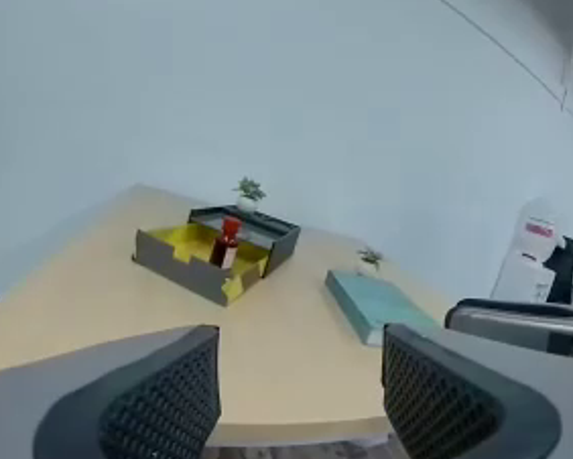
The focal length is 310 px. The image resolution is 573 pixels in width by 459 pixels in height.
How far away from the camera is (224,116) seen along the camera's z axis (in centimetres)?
116.7

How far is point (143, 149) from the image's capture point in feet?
3.655

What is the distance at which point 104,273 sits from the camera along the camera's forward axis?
0.449 m

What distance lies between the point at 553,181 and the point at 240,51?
2.563 meters

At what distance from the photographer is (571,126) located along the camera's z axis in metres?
1.927

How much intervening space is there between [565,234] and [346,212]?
2.433 meters

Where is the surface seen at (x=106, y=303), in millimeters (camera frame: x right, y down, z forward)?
(-236, 104, 381)

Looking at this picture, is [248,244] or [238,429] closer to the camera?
[238,429]

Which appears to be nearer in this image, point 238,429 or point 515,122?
point 238,429

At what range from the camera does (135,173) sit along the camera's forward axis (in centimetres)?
113.1

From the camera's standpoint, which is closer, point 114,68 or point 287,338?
point 287,338

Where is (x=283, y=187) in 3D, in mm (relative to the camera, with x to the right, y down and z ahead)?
(-14, -180, 1324)

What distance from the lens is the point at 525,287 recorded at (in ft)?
6.043

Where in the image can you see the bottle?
(226,246)

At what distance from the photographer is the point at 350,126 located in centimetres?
133.4

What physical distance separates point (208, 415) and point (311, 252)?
0.851 m

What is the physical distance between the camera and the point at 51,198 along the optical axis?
1.060m

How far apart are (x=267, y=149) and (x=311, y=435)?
1.105 m
